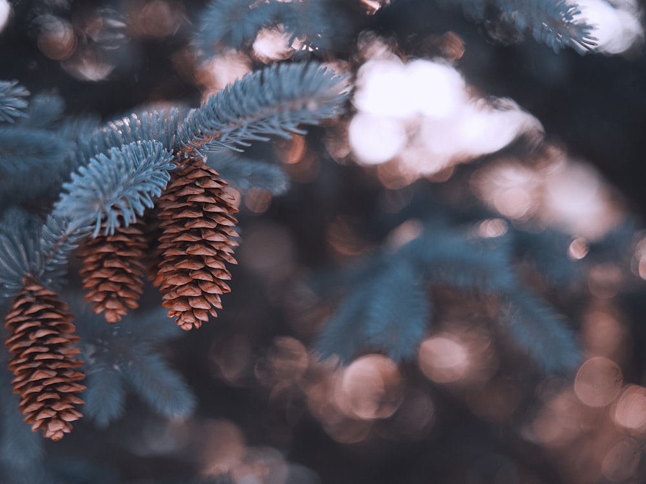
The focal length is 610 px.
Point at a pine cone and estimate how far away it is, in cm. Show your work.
Location: (196, 243)
Edges: (190, 328), (198, 159)
Span in pixels = sqrt((198 - 190)^2 + (328 - 159)^2) = 169 px
True span: about 8.8 cm
Distance = focal length * true span / span in pixels = 610 * 8.8 / 169 = 31.8 cm
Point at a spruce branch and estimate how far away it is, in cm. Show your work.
Location: (264, 108)
Edges: (179, 140), (347, 78)
Span in pixels = sqrt((347 - 179)^2 + (140 - 78)^2) = 179 px
True span: about 7.8 cm
Distance = focal length * true span / span in pixels = 610 * 7.8 / 179 = 26.6 cm
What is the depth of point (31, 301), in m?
0.331
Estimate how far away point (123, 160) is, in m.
0.284
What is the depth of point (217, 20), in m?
0.401
